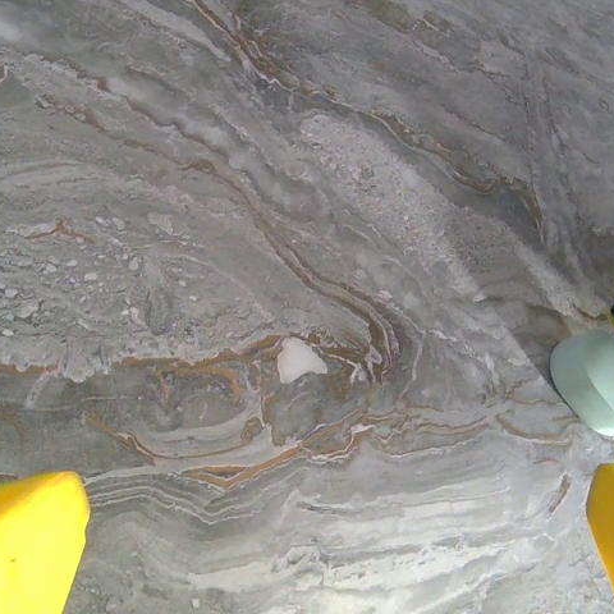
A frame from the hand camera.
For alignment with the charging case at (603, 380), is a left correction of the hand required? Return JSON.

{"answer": false}

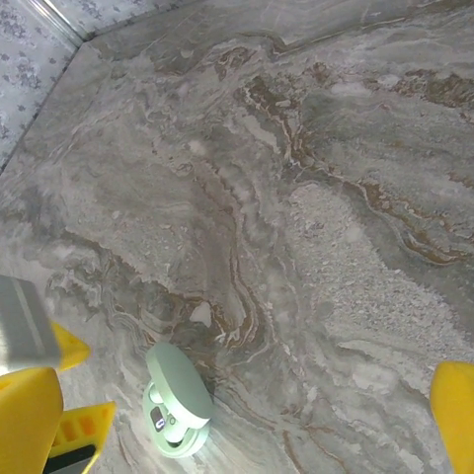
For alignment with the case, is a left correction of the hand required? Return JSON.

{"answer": true}

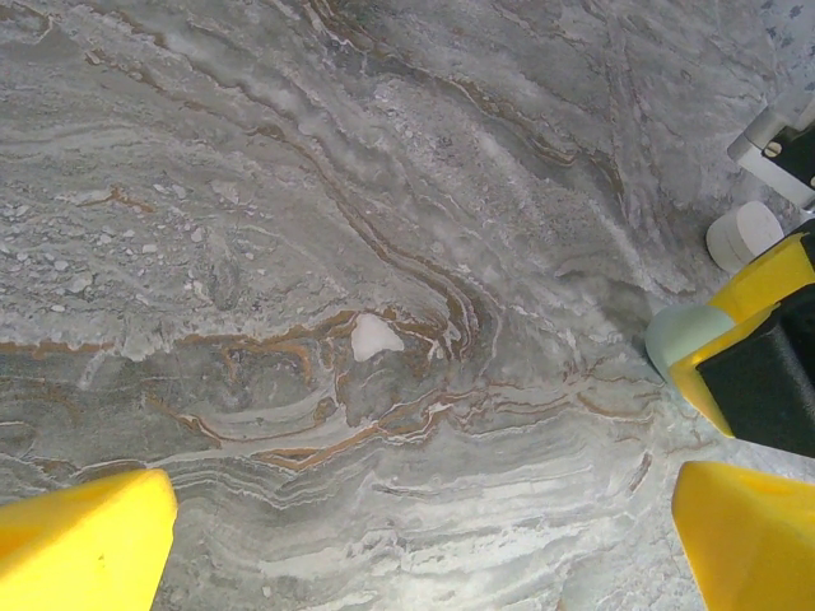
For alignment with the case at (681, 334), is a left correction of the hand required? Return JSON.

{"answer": false}

